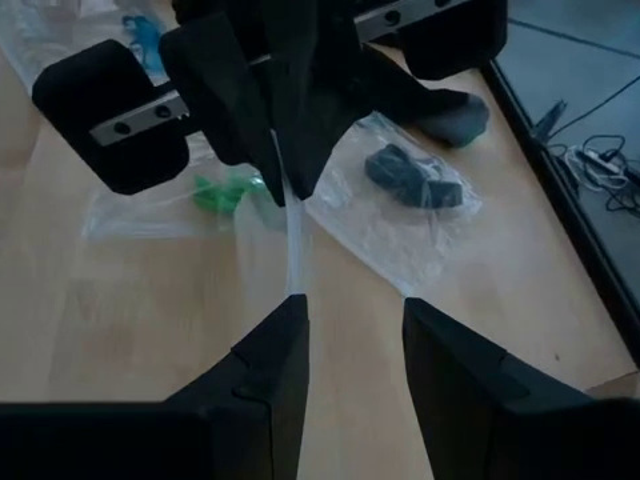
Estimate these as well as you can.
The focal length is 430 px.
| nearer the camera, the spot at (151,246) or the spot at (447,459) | The spot at (447,459) |
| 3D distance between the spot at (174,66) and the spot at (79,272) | 18.6 centimeters |
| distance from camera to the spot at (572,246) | 46.9 centimeters |
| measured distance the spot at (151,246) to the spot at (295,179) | 21.0 centimeters |
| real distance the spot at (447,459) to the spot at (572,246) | 46.4 centimeters |
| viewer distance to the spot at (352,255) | 36.2 centimeters |
